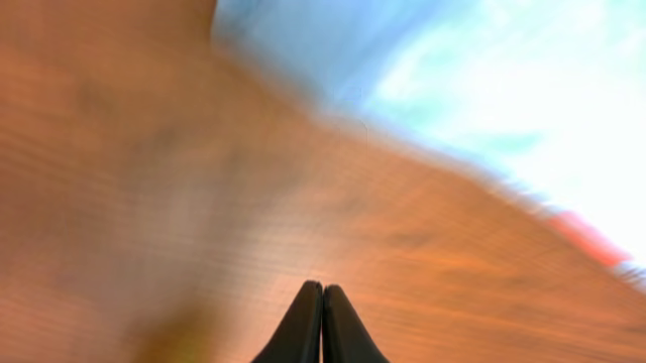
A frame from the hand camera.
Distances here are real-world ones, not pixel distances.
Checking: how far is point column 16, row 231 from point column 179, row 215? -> 0.082 meters
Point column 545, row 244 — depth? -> 0.186 meters
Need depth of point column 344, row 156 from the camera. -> 0.159 meters
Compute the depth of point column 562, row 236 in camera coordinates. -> 0.184 meters
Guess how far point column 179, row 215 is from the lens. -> 0.166 meters
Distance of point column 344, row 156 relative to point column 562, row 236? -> 0.135 meters
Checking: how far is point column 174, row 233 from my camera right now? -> 0.170 meters
